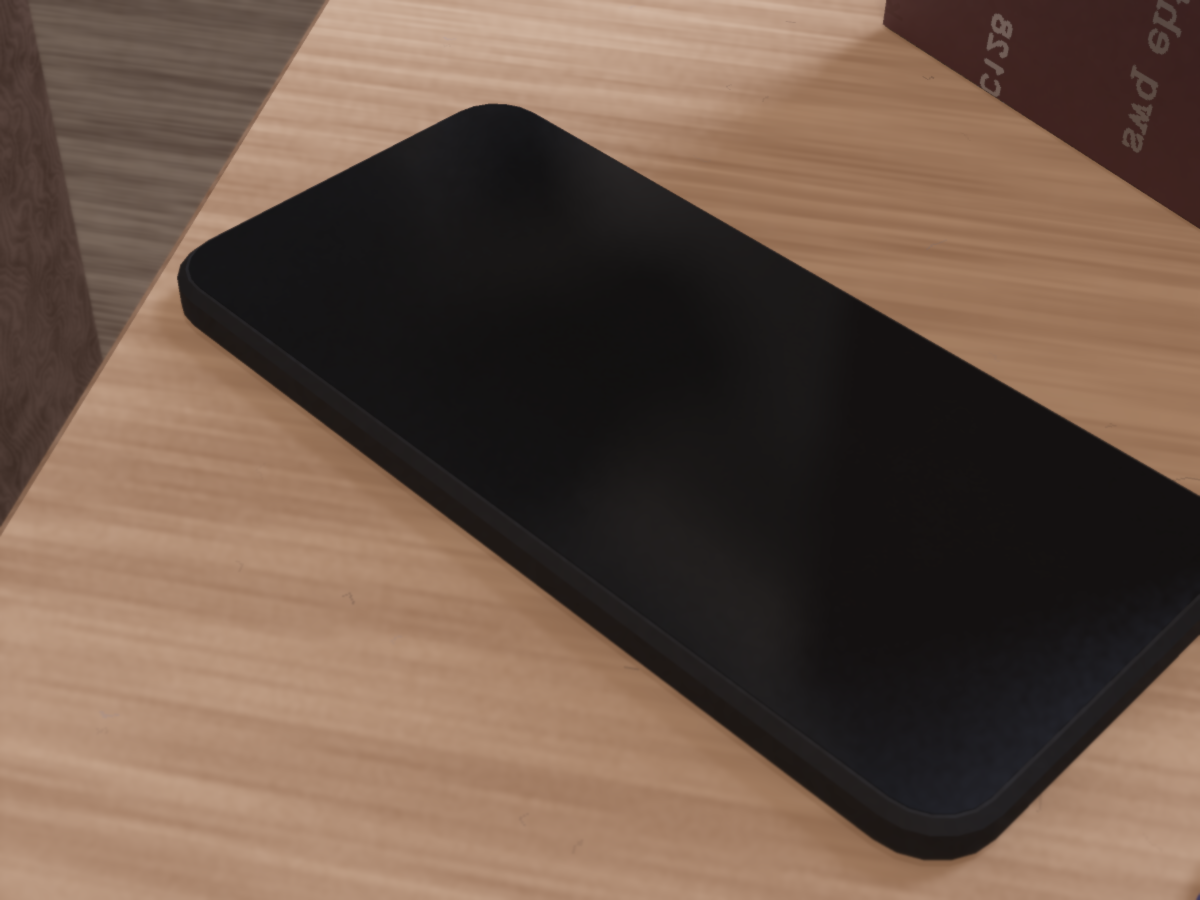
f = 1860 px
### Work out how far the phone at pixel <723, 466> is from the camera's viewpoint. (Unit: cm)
26.2 cm.

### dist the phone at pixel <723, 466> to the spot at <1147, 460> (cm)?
6.6 cm.

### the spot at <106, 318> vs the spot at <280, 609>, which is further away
The spot at <106, 318>.

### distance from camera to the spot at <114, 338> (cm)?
137.2 cm.

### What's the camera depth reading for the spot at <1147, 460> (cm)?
27.7 cm.

